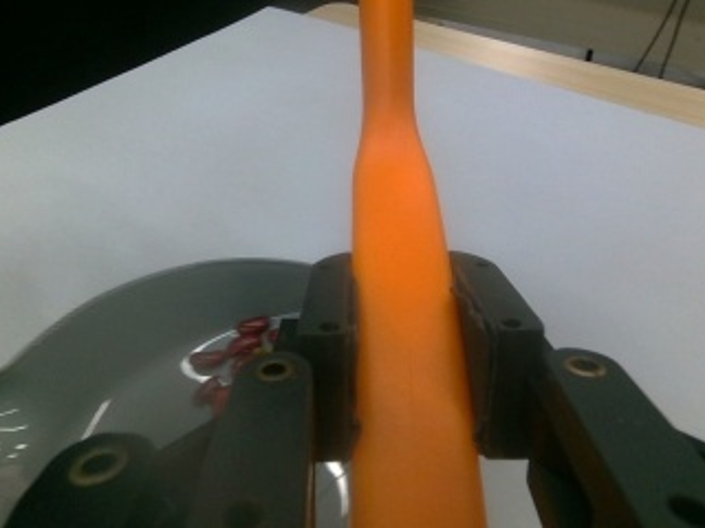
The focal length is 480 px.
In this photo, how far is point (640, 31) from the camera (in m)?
1.178

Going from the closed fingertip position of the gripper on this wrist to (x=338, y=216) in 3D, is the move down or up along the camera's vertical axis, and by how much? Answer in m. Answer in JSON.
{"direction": "up", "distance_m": 0.034}

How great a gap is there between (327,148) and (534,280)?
0.549ft

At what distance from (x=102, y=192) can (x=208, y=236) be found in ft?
0.308

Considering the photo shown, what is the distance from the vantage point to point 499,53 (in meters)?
0.449

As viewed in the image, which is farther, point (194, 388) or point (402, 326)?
point (194, 388)

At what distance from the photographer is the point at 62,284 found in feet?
0.845

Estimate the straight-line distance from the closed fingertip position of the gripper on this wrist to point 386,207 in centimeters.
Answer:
2.6

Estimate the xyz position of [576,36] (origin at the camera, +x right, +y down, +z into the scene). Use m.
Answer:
(0.606, -0.619, 1.283)

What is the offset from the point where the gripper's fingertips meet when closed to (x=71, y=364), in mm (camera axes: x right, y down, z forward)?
(-125, 35, 84)

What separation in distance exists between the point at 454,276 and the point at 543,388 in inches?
1.57

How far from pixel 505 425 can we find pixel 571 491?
1.6 centimetres

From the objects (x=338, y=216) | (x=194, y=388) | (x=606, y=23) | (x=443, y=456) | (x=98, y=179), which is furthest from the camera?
(x=606, y=23)

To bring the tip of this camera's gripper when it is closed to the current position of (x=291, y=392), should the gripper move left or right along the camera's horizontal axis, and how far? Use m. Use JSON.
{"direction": "left", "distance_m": 0.018}

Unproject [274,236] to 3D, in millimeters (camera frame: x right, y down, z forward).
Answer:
(-44, -16, 273)

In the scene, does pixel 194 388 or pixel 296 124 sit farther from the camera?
pixel 296 124

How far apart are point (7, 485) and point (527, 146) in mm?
323

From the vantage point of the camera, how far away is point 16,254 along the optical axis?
27.7 centimetres

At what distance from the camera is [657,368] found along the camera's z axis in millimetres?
200

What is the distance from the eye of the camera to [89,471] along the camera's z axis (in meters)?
0.058

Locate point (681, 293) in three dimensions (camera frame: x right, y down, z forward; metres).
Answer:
(0.157, 0.014, 0.226)

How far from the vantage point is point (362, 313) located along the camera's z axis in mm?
97

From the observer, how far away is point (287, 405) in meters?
0.064

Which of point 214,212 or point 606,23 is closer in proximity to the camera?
point 214,212

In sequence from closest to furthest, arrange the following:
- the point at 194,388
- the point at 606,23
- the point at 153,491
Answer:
1. the point at 153,491
2. the point at 194,388
3. the point at 606,23

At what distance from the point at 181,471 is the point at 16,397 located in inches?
6.52

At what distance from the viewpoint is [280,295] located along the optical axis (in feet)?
0.749
